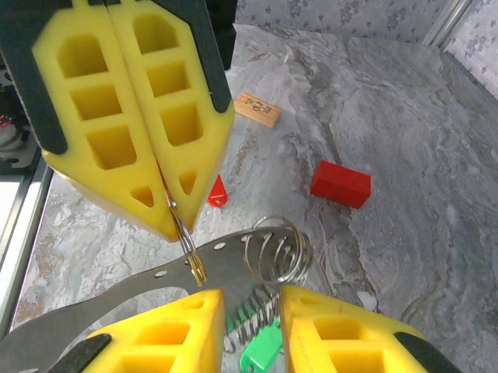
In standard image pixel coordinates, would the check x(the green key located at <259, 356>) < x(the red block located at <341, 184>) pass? yes
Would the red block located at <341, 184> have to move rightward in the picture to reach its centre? no
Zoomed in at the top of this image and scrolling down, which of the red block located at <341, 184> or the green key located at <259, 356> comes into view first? the red block
